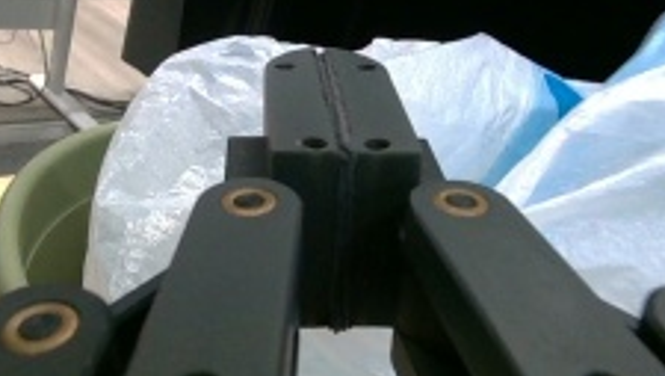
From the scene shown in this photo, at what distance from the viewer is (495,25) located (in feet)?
4.374

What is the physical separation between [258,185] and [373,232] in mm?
19

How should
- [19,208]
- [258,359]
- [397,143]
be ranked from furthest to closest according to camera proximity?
1. [19,208]
2. [397,143]
3. [258,359]

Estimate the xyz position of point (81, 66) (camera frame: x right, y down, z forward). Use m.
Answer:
(-0.983, -0.472, 2.402)

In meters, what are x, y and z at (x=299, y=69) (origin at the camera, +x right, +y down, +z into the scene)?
(-0.006, -0.022, 0.117)

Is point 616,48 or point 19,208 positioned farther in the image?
point 616,48

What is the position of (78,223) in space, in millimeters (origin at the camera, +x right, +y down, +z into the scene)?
(-106, 15, 262)

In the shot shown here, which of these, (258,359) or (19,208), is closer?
(258,359)

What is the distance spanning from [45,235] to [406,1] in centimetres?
135.3

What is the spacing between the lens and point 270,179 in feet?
0.293

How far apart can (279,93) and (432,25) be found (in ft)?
4.607

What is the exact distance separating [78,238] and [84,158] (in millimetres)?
33

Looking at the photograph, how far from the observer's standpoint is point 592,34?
1.200 metres

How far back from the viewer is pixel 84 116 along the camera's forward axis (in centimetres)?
201.7

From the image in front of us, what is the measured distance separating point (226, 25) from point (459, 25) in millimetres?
727

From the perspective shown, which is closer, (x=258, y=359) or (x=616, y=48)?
(x=258, y=359)

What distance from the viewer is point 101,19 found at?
2960mm

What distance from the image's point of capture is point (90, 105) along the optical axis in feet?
6.994

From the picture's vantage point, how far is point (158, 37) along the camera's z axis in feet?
6.649

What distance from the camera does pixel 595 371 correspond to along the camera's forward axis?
0.055 meters

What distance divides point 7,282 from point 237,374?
0.152m

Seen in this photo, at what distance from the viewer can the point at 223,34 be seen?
1.817 meters

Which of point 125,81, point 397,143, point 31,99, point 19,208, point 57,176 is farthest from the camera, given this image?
point 125,81
